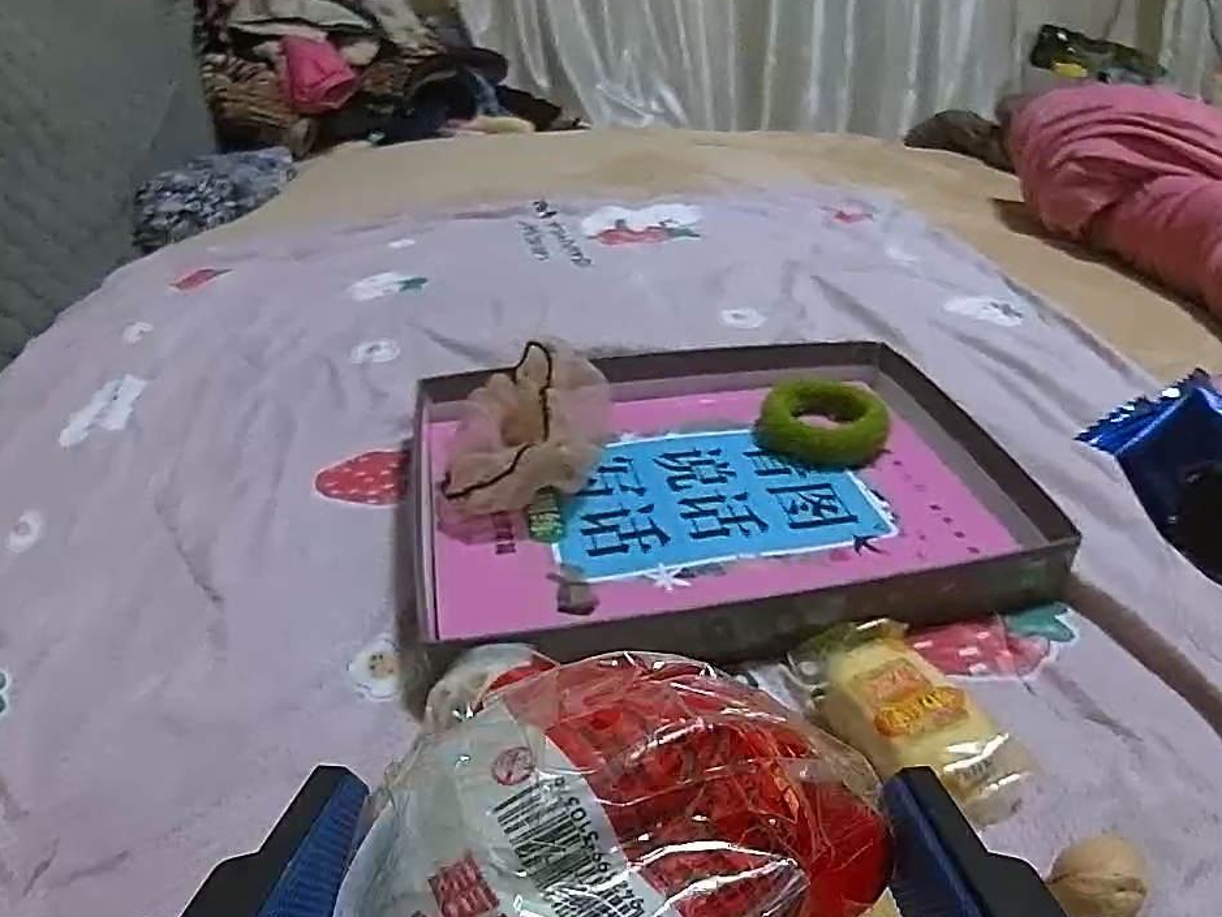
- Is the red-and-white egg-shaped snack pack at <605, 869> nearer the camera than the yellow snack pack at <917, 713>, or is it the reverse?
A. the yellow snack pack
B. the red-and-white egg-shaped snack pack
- B
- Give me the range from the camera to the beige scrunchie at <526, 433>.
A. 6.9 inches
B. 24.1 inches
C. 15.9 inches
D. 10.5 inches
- C
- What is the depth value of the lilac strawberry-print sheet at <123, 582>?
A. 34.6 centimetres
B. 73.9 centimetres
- A
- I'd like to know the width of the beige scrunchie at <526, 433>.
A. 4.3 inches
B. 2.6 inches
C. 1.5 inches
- A
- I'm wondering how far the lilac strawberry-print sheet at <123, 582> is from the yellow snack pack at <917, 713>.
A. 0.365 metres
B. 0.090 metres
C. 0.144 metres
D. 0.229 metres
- A
